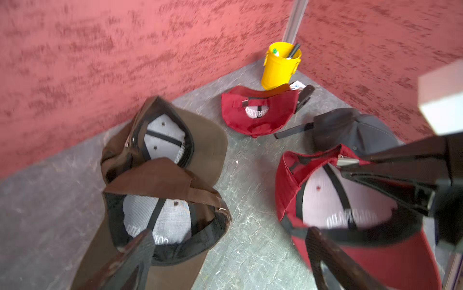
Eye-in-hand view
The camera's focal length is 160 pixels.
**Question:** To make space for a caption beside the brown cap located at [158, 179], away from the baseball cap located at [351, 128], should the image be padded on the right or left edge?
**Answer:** left

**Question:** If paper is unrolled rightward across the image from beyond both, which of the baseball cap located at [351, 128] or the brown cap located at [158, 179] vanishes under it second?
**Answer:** the baseball cap

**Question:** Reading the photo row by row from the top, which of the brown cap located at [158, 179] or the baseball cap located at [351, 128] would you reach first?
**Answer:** the baseball cap

